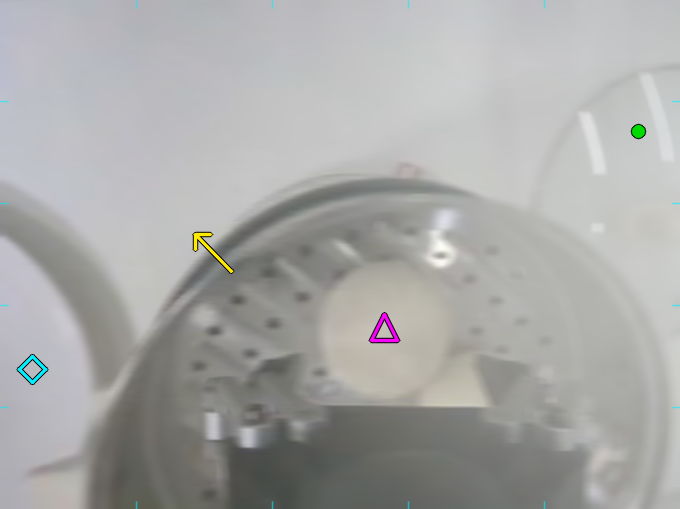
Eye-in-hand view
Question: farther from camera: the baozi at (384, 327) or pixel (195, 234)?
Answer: pixel (195, 234)

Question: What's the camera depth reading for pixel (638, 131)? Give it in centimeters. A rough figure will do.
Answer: 44

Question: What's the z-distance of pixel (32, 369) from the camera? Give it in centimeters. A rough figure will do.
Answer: 39

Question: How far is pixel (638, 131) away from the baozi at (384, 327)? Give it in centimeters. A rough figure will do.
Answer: 37

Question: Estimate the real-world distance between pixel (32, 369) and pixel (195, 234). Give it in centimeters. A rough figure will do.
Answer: 17

